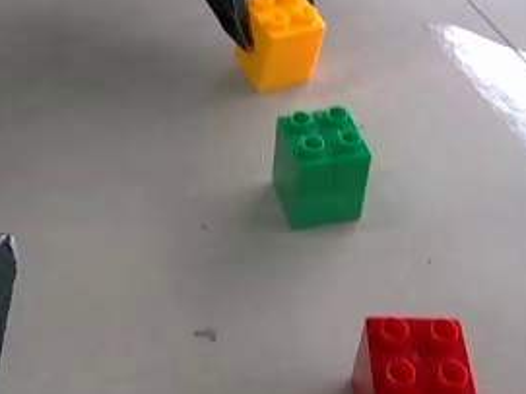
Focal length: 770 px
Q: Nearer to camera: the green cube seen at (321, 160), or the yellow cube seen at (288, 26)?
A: green cube
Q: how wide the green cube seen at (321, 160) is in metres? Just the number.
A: 0.041
